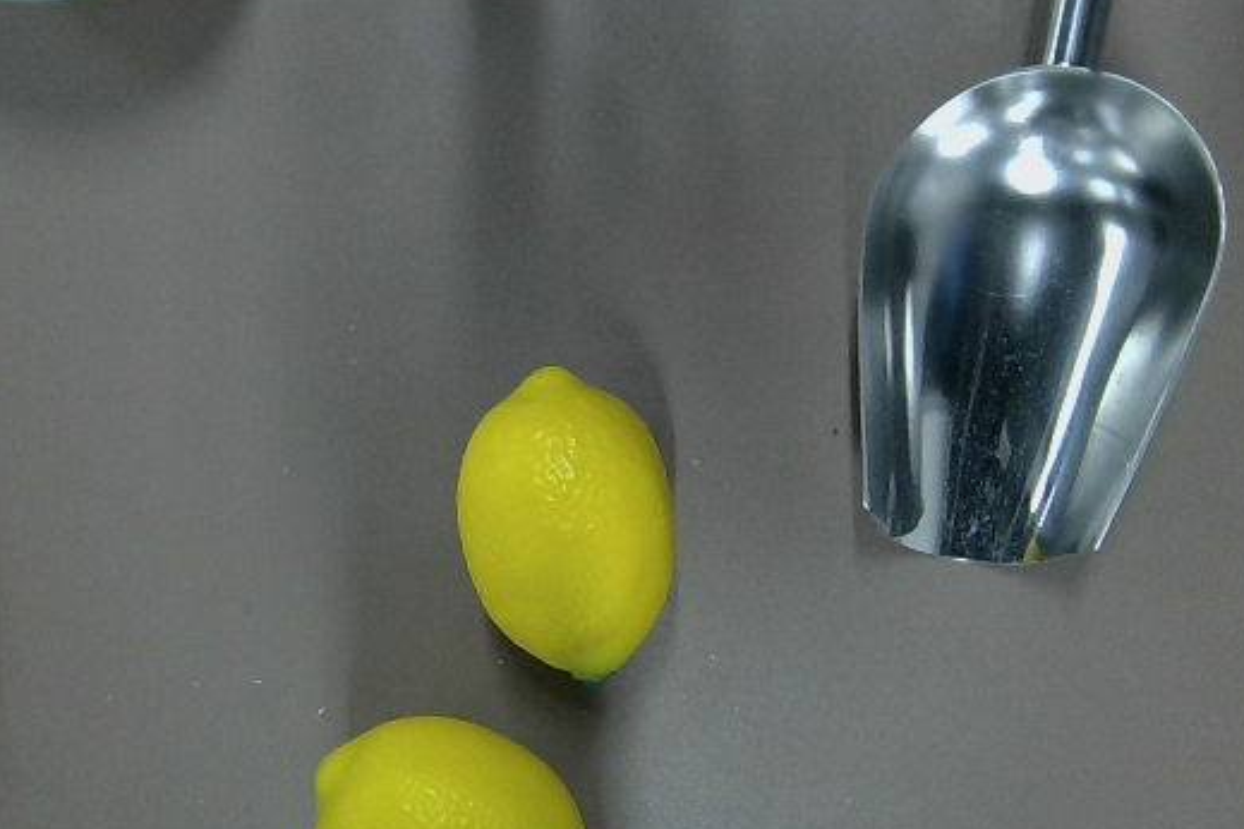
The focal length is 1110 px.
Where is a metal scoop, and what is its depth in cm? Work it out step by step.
Location: (1046, 221)
Edges: (905, 142), (1218, 256)
Size in the image = sqrt((1218 - 905)**2 + (256 - 142)**2) = 333 px
Physical size ~ 9.1 cm
Depth = focal length * physical size / size in the image = 1110 * 9.1 / 333 = 30.3 cm
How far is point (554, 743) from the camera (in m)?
0.370
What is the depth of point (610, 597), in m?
0.314
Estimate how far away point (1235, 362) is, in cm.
34.4
